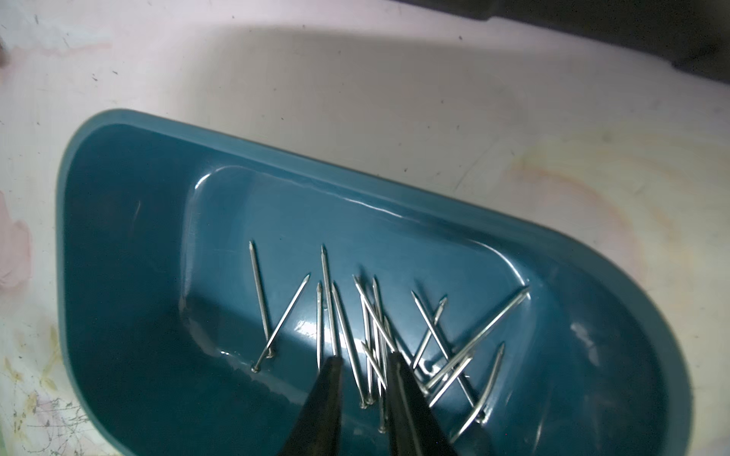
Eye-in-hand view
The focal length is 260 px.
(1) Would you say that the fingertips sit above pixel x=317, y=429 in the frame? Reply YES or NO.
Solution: YES.
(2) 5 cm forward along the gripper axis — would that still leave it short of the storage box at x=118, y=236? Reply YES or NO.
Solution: YES.
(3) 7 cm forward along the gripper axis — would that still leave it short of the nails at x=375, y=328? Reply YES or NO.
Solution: NO.
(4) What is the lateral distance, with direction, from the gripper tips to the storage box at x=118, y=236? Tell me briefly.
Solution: From here, 13.9 cm to the left.
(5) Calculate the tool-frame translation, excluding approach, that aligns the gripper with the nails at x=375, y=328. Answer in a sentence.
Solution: It's 0.7 cm to the right and 3.1 cm down in the gripper's frame.
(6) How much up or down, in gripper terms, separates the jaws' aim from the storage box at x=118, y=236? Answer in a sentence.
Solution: You need 1.7 cm up.
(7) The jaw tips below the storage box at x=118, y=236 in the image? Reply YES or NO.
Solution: YES.
